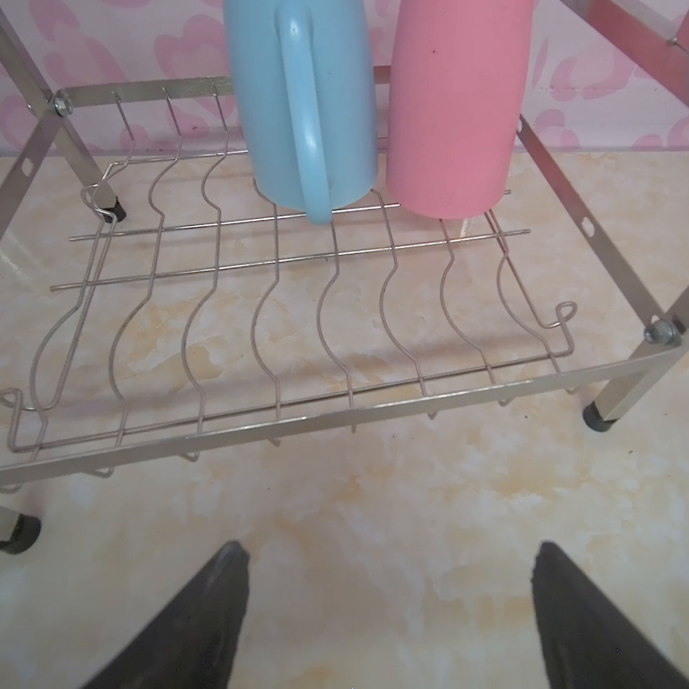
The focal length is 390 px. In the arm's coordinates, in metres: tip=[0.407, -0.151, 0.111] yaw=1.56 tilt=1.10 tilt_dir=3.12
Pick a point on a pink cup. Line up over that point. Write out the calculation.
Pink cup: at (464, 41)
Spot straight below the gripper: (374, 606)
Error right in the image ≈ 0.036 m
Error up in the image ≈ 0.193 m
Image right, in the arm's axes = (cos(yaw), sin(yaw)) = (cos(1.56), sin(1.56)) = (0.011, 1.000)
Image up, in the arm's axes = (-sin(yaw), cos(yaw)) = (-1.000, 0.011)
Move = error right × image right + error up × image up = 0.036 × (0.011, 1.000) + 0.193 × (-1.000, 0.011) = (-0.193, 0.038) m
Goal = tip + move = (0.407, -0.151) + (-0.193, 0.038) = (0.214, -0.113) m
Length of the move = √((-0.193)² + 0.038²) = 0.197 m
Lined up already (within 0.02 m)? 0.197 ≥ 0.02, so no
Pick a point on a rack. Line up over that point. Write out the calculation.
Rack: at (479, 364)
Spot straight below the gripper: (374, 606)
Error right in the image ≈ 0.065 m
Error up in the image ≈ 0.121 m
Image right, in the arm's axes = (cos(yaw), sin(yaw)) = (cos(1.56), sin(1.56)) = (0.011, 1.000)
Image up, in the arm's axes = (-sin(yaw), cos(yaw)) = (-1.000, 0.011)
Move = error right × image right + error up × image up = 0.065 × (0.011, 1.000) + 0.121 × (-1.000, 0.011) = (-0.120, 0.066) m
Goal = tip + move = (0.407, -0.151) + (-0.120, 0.066) = (0.287, -0.085) m
Length of the move = √((-0.120)² + 0.066²) = 0.137 m
Lined up already (within 0.02 m)? 0.137 ≥ 0.02, so no
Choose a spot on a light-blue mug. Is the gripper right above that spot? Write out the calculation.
Light-blue mug: at (299, 44)
Spot straight below the gripper: (374, 606)
Error right in the image ≈ -0.038 m
Error up in the image ≈ 0.185 m
Image right, in the arm's axes = (cos(yaw), sin(yaw)) = (cos(1.56), sin(1.56)) = (0.011, 1.000)
Image up, in the arm's axes = (-sin(yaw), cos(yaw)) = (-1.000, 0.011)
Move = error right × image right + error up × image up = -0.038 × (0.011, 1.000) + 0.185 × (-1.000, 0.011) = (-0.185, -0.036) m
Goal = tip + move = (0.407, -0.151) + (-0.185, -0.036) = (0.222, -0.187) m
Length of the move = √((-0.185)² + (-0.036)²) = 0.188 m
Lined up (within 0.02 m)? 0.188 ≥ 0.02, so no
